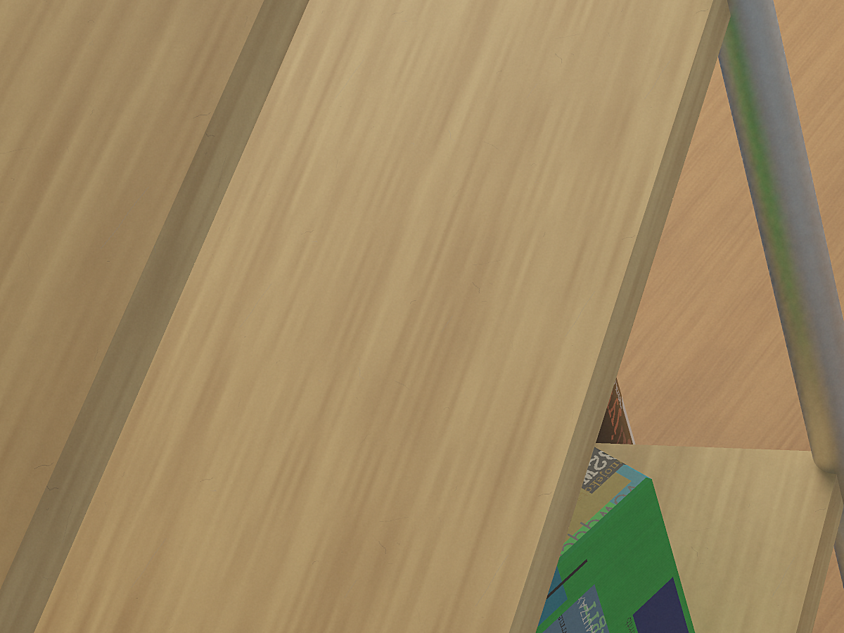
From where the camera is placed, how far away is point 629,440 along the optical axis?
1.041 m

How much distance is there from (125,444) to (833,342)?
21.0 centimetres

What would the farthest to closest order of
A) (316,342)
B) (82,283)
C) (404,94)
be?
(404,94), (316,342), (82,283)

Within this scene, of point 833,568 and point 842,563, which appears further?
point 833,568

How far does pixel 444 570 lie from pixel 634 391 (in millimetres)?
501

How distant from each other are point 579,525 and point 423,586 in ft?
0.424

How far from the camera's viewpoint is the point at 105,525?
704mm

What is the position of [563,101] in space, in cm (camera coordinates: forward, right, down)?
(76.3, 3.0, -4.5)

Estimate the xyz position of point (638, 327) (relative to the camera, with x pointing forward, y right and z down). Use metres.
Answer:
(1.191, 0.071, 0.004)

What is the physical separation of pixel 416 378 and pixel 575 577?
10.2cm

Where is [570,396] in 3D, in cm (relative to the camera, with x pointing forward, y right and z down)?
(69.9, 2.9, 1.5)

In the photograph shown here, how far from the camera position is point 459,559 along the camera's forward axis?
675mm

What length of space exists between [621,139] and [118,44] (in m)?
0.221

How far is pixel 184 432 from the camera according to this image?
2.354 feet

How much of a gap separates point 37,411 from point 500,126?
28.4 cm

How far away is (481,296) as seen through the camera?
2.381 ft

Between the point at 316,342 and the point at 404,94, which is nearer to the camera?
the point at 316,342

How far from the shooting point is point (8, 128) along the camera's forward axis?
538 millimetres

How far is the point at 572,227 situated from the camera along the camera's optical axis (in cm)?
73.4

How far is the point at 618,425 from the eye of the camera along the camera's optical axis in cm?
102.9

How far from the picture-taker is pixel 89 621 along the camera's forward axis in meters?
0.686

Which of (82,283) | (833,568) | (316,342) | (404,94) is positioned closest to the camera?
(82,283)
